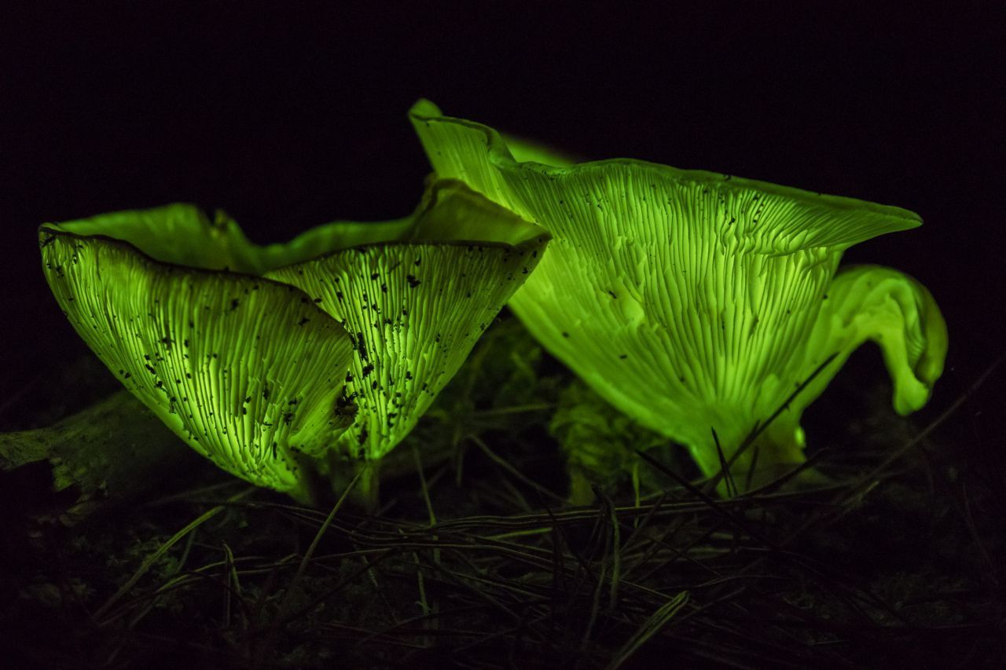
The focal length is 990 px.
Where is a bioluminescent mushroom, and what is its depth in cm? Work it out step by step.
Position in the image: (700, 290)
Edge pixels: (410, 117), (930, 386)
Apparent size = √((930 - 410)² + (386 - 117)²) = 585 px
True size ≈ 17.2 cm
Distance from the camera = focal length · true size / apparent size = 990 · 17.2 / 585 = 29.1 cm
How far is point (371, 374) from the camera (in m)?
0.268
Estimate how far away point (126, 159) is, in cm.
39.5
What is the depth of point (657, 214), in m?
0.259
